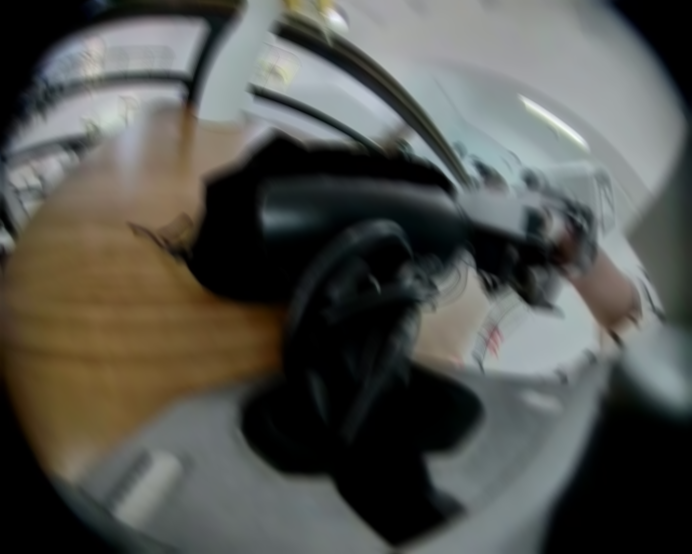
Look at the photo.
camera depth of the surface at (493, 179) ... 44.9 inches
